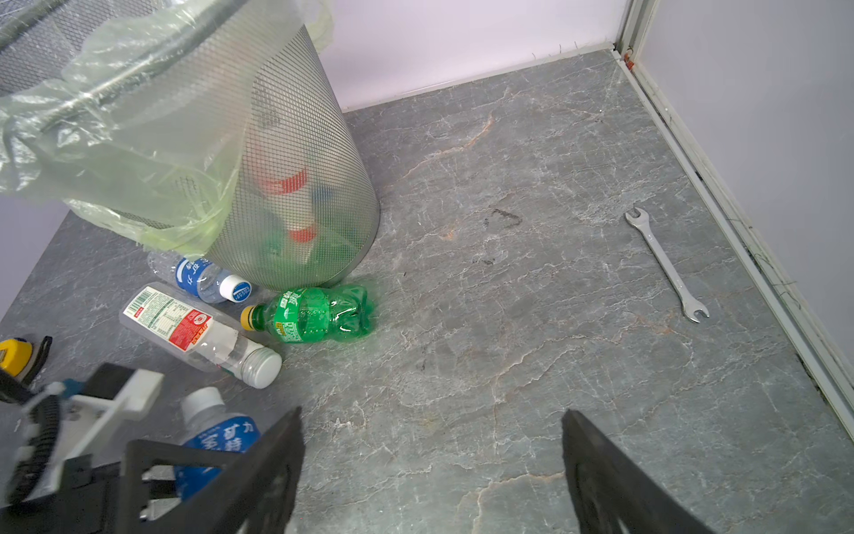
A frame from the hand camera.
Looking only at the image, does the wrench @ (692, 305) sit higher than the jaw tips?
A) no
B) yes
B

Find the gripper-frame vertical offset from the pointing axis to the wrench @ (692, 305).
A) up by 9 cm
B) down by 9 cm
B

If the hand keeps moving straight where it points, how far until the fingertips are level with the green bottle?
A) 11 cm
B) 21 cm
B

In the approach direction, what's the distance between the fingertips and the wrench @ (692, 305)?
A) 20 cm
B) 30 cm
A

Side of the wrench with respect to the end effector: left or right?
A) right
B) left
A

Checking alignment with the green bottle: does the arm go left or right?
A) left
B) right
A

